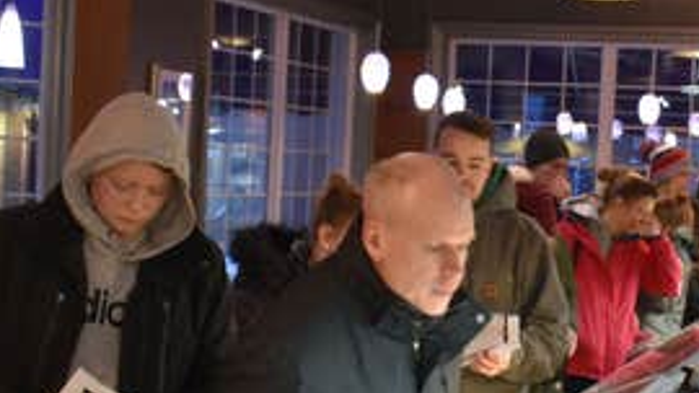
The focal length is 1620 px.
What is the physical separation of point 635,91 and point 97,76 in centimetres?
677

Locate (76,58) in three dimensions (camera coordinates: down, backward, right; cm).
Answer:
(-92, -1119, -182)

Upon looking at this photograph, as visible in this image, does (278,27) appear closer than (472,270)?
No

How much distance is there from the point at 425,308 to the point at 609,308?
315 centimetres

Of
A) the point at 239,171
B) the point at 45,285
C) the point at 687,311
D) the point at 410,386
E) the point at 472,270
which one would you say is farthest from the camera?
the point at 239,171

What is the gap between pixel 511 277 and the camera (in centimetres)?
434

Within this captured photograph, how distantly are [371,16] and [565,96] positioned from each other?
2130 millimetres

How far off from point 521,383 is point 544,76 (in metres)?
12.2

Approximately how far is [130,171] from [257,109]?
11114 mm

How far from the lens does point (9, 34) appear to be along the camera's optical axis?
9.64 m

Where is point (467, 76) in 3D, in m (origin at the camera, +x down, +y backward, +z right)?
(-1.22, -16.47, 1.19)

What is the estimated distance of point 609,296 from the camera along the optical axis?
5.51 m

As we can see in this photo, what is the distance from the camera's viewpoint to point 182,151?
3109 millimetres

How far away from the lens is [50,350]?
118 inches

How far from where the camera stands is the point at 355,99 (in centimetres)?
1589

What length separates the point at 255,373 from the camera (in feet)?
7.71

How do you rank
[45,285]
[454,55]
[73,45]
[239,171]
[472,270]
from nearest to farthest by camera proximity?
[45,285], [472,270], [73,45], [239,171], [454,55]

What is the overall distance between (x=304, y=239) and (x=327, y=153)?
10128mm

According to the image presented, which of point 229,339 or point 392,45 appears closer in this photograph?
point 229,339

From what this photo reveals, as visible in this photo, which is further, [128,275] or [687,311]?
[687,311]

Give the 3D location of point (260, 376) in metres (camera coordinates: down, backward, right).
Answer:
(0.26, -2.34, -0.13)

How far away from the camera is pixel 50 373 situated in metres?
2.99

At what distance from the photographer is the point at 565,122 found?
15836mm
